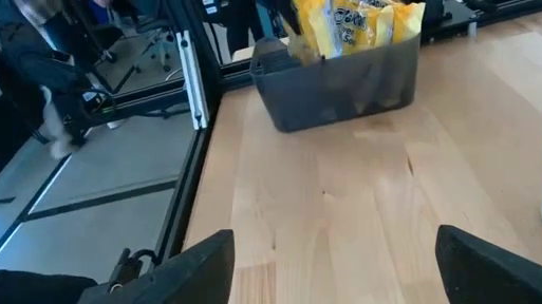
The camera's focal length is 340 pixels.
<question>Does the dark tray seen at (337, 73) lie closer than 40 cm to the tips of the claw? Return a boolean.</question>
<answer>True</answer>
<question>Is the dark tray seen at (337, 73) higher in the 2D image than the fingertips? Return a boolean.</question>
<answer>True</answer>
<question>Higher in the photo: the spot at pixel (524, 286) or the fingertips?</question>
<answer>The fingertips</answer>
